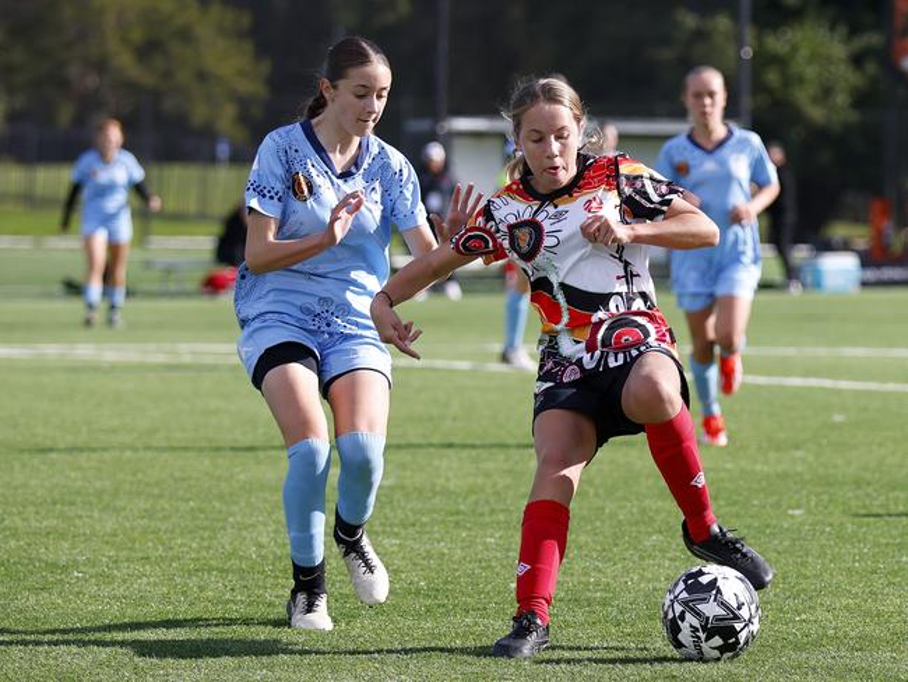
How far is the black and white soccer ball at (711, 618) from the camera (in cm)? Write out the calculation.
Endpoints: (660, 614), (761, 614)
Actual span: about 30.4 cm
Span in pixels = 761 - 660 = 101 px
Focal length: about 3560 px
Distance from the camera = focal length * actual span / span in pixels = 3560 * 30.4 / 101 = 1071.5 cm
